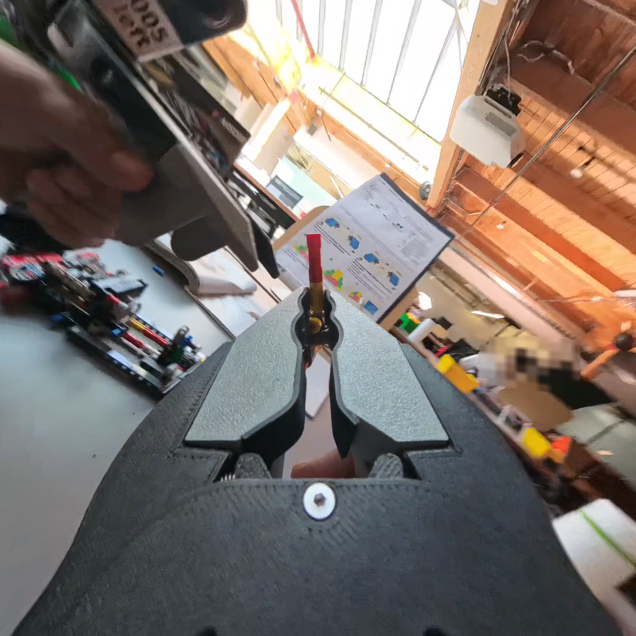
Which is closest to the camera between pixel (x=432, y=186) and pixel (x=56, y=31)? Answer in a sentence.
For pixel (x=432, y=186) versus pixel (x=56, y=31), closer to the camera is pixel (x=56, y=31).
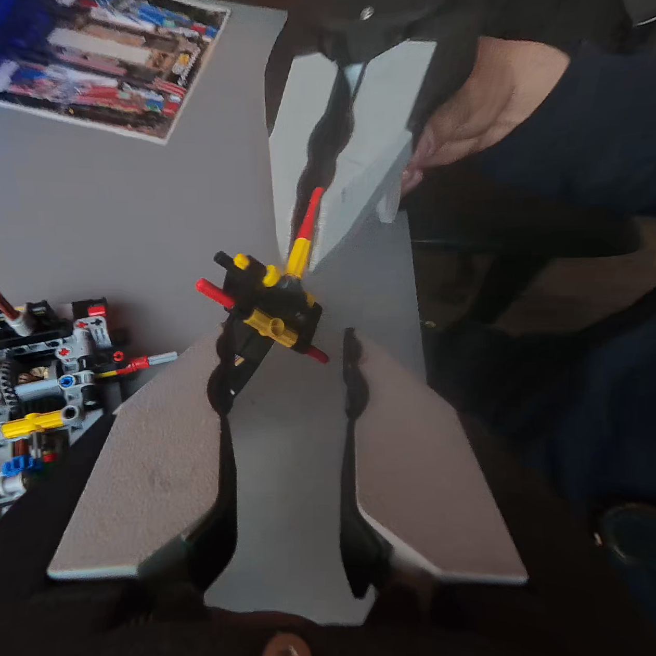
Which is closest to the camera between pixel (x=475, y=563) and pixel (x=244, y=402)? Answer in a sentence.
For pixel (x=475, y=563) versus pixel (x=244, y=402), closer to the camera is pixel (x=475, y=563).
